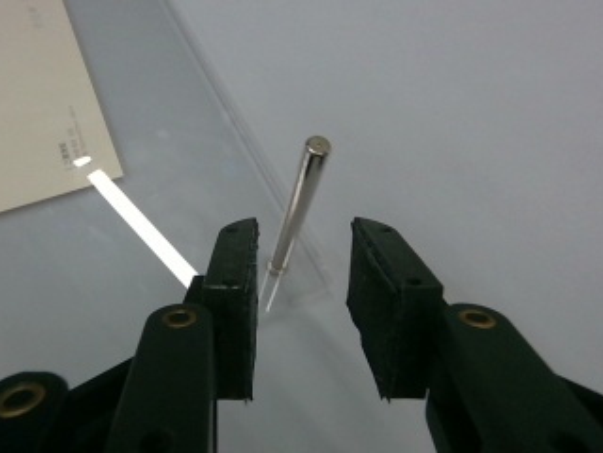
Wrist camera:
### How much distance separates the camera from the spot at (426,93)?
21.4 centimetres.

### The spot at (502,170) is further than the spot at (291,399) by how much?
6.4 centimetres.

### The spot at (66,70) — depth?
17.8 centimetres.

